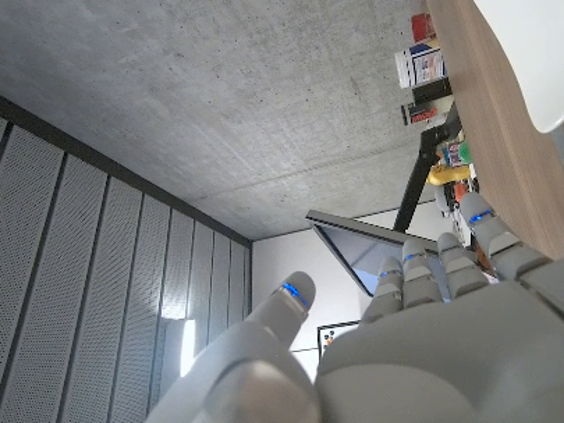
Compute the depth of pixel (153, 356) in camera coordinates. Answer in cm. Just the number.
177.0
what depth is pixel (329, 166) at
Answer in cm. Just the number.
184.1
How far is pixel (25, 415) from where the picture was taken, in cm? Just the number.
128.3
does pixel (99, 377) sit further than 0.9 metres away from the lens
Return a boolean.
True
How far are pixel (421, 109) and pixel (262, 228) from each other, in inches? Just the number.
67.7
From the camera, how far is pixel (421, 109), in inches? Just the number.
43.7
